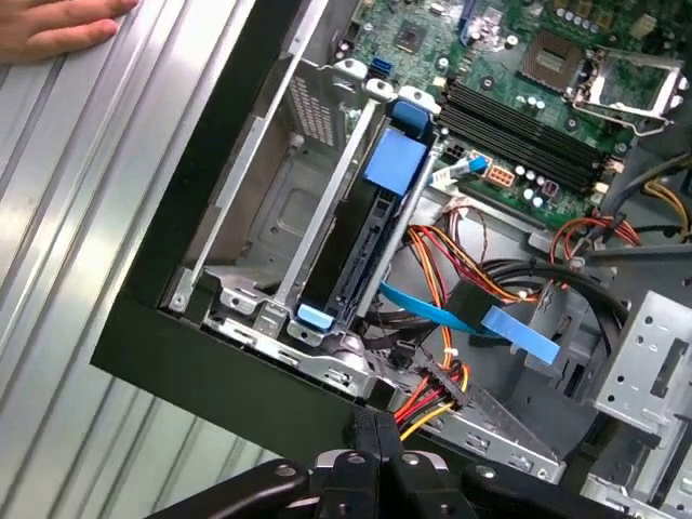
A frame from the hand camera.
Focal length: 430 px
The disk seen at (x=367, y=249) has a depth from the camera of 8 in.
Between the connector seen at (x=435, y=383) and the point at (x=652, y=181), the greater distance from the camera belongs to the point at (x=652, y=181).
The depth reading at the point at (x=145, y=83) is 14 in.
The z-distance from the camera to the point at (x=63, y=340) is 14 in.
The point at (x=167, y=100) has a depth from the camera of 14 in.
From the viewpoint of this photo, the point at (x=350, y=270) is 8 in away.
